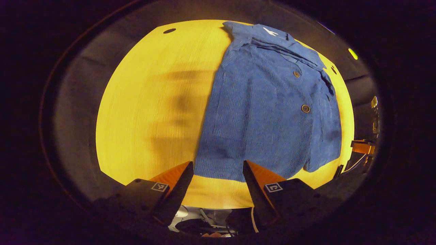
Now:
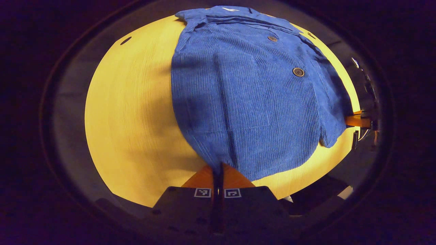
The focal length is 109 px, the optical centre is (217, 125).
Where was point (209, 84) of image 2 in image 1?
[238, 103]
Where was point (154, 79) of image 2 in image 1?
[196, 82]
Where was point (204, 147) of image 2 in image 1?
[222, 144]
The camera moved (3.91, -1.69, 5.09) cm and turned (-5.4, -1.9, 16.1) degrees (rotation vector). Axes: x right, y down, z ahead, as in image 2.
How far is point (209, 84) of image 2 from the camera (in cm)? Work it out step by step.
In image 1: (238, 103)
Lens distortion: too large to triangulate
Depth ≈ 13.8 cm
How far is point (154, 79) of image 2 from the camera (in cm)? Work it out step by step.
In image 1: (196, 82)
Lens distortion: too large to triangulate
Depth ≈ 14.1 cm
